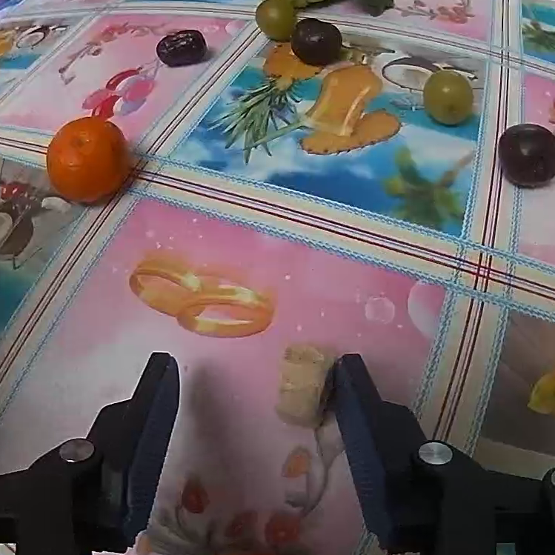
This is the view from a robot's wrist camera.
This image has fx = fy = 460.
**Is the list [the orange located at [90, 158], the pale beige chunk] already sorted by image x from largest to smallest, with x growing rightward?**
no

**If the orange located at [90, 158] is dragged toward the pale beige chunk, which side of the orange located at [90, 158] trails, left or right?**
left

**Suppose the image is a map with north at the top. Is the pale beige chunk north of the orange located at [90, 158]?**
no

